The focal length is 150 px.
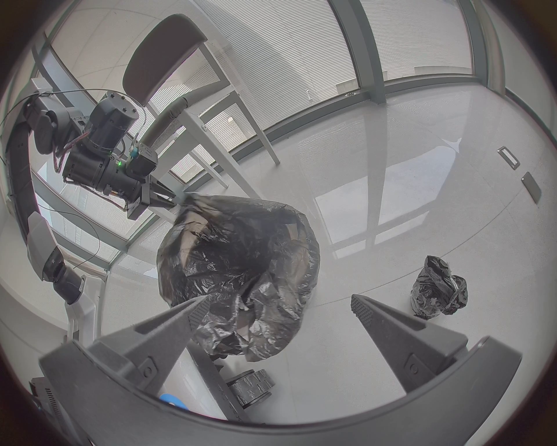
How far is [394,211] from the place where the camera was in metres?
0.355

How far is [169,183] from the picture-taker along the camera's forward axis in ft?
3.073

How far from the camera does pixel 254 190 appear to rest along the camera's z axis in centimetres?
37.9

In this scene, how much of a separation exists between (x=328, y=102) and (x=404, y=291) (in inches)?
38.58

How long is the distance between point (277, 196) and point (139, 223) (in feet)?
5.414

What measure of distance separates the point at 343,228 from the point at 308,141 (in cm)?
51.9

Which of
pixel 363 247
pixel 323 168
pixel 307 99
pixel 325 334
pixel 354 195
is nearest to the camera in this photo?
pixel 325 334

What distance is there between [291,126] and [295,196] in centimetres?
51.5

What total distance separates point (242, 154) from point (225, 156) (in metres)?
0.671

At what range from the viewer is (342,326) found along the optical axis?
288mm

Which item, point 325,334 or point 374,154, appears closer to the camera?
point 325,334

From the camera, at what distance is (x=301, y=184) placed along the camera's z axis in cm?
57.0

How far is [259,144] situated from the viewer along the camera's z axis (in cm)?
85.0

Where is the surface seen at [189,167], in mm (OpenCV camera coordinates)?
(-649, -407, 972)

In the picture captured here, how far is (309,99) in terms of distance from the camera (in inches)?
29.16

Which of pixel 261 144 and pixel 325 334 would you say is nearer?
pixel 325 334

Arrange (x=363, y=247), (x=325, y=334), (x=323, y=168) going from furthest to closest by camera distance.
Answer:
(x=323, y=168) → (x=363, y=247) → (x=325, y=334)

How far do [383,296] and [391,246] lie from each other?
0.410ft

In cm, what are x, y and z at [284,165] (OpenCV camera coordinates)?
(3.1, -27.5, 68.2)

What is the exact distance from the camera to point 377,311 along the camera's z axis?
0.061 meters

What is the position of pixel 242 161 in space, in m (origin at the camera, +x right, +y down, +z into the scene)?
(-0.226, -0.391, 0.903)

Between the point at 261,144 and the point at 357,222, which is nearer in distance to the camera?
the point at 357,222

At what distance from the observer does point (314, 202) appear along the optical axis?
501 mm
